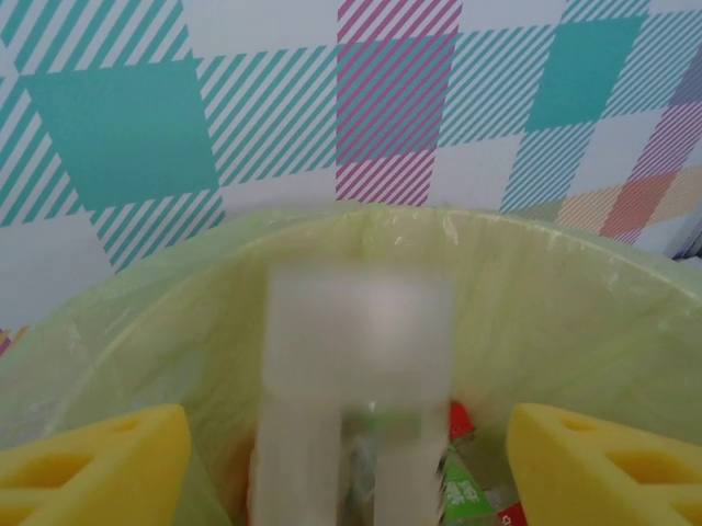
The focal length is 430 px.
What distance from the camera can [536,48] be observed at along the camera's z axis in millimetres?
323

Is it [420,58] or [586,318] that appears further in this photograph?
[420,58]

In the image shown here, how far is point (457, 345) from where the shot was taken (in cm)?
26.6

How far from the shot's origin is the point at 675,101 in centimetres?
42.4

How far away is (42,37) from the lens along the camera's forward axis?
0.213 m

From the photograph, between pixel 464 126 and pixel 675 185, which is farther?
pixel 675 185

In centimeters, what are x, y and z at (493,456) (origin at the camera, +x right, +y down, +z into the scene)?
(10.2, 13.2, 29.3)

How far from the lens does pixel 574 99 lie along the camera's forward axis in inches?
14.61

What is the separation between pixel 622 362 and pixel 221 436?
0.206 meters

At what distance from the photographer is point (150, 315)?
159mm

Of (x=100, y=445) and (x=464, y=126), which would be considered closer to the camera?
(x=100, y=445)

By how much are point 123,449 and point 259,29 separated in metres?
0.243

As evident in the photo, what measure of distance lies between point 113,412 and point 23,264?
20.3 centimetres

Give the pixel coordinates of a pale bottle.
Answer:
(357,363)

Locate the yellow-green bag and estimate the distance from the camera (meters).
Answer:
(570, 318), 0.214 meters

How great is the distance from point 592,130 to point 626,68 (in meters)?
0.057

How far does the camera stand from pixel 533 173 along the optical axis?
0.416m

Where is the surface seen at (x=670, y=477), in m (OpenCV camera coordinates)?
(0.051, 0.033, 0.067)

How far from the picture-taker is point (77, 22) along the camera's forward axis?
214mm
